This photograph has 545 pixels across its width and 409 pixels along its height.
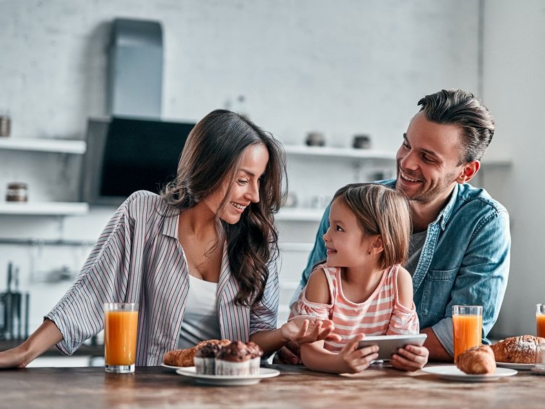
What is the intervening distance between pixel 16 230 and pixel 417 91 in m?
3.09

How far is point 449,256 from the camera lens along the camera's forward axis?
231 cm

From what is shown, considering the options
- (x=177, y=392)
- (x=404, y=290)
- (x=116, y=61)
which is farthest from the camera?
(x=116, y=61)

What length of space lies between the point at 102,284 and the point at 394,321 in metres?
0.79

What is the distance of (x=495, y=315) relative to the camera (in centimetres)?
228

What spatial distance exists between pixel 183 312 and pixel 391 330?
0.59 m

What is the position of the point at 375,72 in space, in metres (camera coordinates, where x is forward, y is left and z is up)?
(5.57, -0.78, 0.99)

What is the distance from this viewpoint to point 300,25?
5.41m

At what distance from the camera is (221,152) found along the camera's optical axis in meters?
2.14

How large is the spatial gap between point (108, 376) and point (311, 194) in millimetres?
3818

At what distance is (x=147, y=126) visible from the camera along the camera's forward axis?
4506mm

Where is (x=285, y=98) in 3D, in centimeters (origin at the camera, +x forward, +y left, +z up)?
(534, -9, 77)

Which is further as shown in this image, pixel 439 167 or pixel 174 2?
pixel 174 2

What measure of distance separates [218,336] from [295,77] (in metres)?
3.47

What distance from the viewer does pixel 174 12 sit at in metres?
5.08

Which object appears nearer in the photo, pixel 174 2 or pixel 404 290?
pixel 404 290

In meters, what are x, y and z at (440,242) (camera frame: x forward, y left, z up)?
(2.33, -0.53, -0.12)

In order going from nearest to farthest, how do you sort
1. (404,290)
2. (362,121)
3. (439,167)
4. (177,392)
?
(177,392) < (404,290) < (439,167) < (362,121)

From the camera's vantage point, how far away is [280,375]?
1689 millimetres

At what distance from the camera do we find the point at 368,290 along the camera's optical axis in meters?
1.97

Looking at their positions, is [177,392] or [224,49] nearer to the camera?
[177,392]

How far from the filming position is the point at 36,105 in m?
4.74

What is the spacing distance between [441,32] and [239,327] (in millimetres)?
4239
